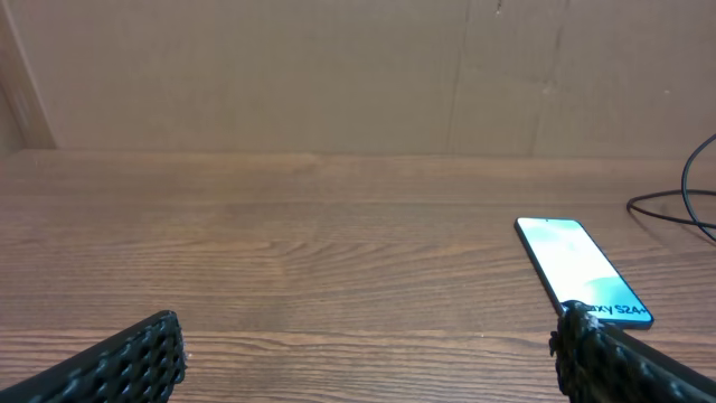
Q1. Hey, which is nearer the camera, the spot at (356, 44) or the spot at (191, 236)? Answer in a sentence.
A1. That would be the spot at (191, 236).

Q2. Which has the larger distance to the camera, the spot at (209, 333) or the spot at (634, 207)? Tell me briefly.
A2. Looks like the spot at (634, 207).

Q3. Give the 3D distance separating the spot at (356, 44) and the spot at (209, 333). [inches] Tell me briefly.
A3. roughly 17.2 in

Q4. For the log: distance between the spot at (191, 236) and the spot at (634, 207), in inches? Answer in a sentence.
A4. I get 22.1 in.

